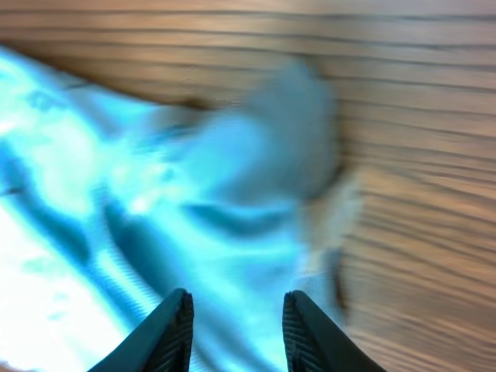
Q1. Where's the cloth located at (x=134, y=206) relative to the claw, left or right?
A1. The answer is left.

Q2. how much further forward from the fingertips to the cloth located at (x=134, y=206)
Roughly is fine.
A2. 7 cm ahead.

